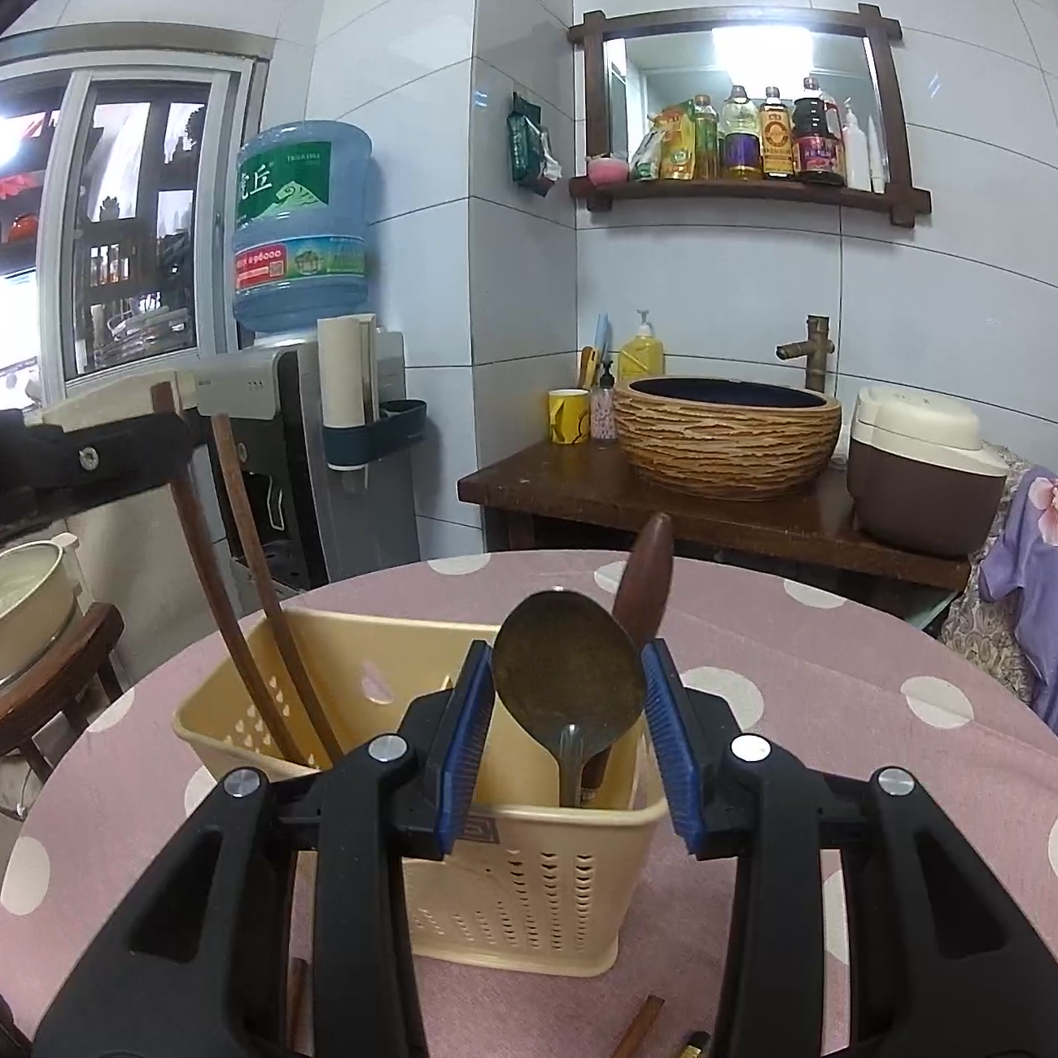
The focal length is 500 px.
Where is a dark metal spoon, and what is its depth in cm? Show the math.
Location: (570, 668)
Edge pixels: (517, 722), (637, 653)
Span in pixels = sqrt((637 - 517)^2 + (722 - 653)^2) = 138 px
Actual span ≈ 3.6 cm
Depth = focal length * actual span / span in pixels = 500 * 3.6 / 138 = 13.0 cm
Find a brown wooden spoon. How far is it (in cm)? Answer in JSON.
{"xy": [645, 570], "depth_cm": 14.3}
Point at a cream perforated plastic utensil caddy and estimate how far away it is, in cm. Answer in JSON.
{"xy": [538, 880], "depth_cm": 11.2}
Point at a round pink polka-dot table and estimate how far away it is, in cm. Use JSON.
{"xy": [855, 652], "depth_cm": 37.0}
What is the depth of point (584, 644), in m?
0.121
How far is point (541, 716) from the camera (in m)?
0.122
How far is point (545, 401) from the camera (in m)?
1.044
